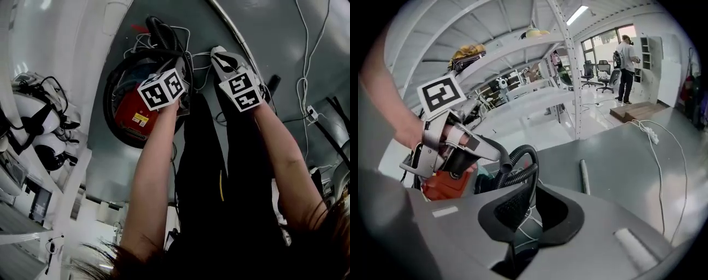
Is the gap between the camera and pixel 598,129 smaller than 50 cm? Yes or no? No.
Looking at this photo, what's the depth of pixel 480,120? 66.1 cm.
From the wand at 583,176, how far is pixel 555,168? 19.1 cm.
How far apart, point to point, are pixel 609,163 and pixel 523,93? 116.7 cm.
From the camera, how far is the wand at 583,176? 42.1 cm.
